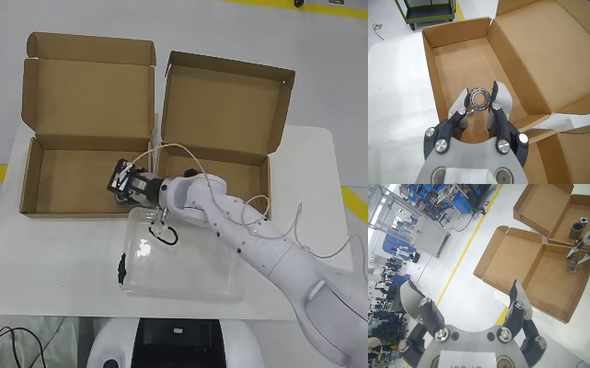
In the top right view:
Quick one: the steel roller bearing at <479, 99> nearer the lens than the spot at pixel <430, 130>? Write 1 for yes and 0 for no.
0
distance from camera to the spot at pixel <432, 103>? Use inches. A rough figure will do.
9 inches
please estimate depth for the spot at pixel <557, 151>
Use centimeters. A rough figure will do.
14 centimeters
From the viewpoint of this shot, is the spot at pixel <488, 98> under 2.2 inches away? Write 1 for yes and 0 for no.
0
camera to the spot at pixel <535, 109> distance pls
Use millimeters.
187 millimeters
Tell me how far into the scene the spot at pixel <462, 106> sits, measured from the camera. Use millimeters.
95 millimeters
